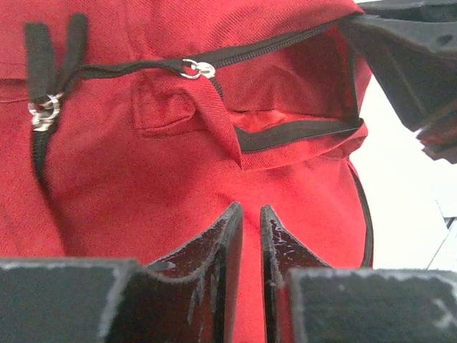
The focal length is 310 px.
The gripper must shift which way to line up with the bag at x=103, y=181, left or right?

Left.

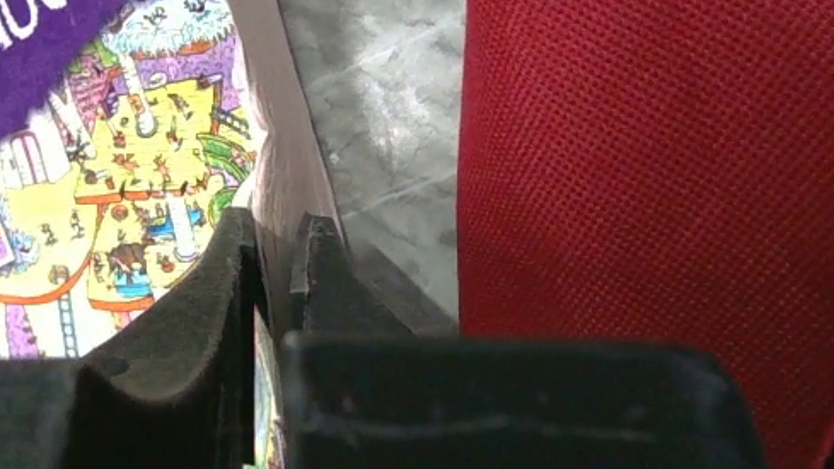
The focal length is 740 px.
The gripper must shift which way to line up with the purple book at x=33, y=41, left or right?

Left.

